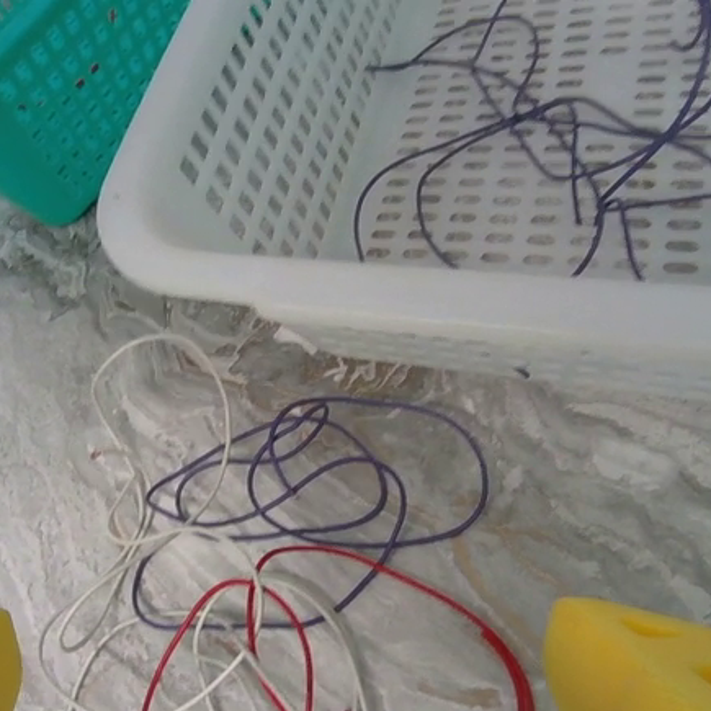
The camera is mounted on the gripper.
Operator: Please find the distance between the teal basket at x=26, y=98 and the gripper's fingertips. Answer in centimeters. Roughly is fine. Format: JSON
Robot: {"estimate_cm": 27}
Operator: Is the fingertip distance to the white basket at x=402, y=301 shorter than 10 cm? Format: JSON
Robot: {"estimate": true}
